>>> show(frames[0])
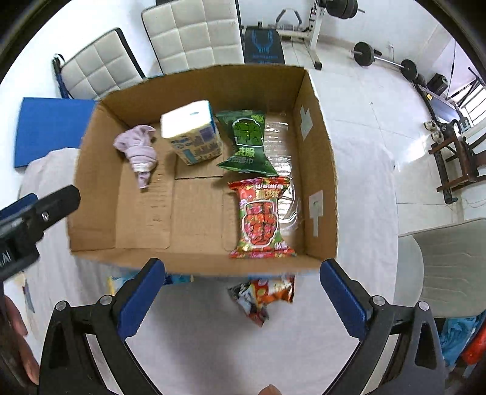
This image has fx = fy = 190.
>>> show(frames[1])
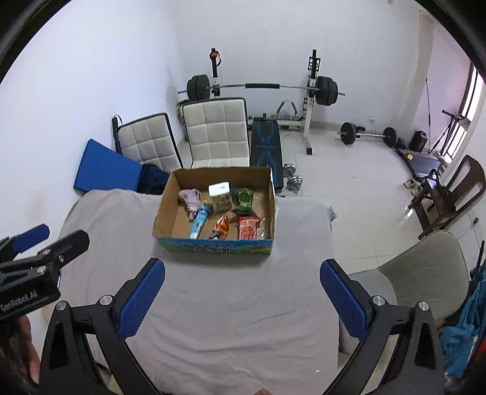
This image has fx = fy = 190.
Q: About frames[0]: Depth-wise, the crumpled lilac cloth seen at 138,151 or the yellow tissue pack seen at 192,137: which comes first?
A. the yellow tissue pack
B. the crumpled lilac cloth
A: A. the yellow tissue pack
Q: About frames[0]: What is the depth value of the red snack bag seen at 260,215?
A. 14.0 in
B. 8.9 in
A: B. 8.9 in
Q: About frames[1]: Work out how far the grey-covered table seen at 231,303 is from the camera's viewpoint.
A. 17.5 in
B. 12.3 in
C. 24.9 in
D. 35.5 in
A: A. 17.5 in
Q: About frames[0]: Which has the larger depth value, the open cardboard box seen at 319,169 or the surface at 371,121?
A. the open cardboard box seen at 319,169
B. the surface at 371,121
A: B. the surface at 371,121
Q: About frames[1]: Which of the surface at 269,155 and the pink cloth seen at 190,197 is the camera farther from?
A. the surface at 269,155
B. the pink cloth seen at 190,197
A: A. the surface at 269,155
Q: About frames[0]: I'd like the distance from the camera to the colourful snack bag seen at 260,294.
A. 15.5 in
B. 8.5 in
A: B. 8.5 in
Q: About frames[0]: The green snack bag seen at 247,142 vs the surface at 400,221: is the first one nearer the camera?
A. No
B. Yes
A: B. Yes
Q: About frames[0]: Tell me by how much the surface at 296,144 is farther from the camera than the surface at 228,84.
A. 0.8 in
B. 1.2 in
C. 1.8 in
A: C. 1.8 in
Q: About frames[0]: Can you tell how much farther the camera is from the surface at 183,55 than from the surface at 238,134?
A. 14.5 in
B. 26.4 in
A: A. 14.5 in
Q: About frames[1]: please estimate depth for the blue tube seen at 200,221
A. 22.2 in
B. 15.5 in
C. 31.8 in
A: A. 22.2 in
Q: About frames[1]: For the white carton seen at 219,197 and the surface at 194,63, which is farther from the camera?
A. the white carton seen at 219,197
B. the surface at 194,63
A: B. the surface at 194,63
